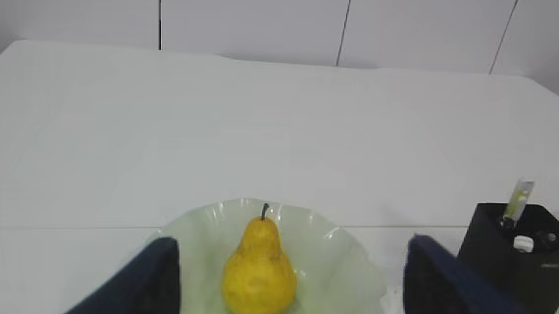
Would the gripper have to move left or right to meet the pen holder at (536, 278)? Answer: right
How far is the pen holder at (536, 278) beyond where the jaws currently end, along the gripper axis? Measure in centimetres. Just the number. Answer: 26.2
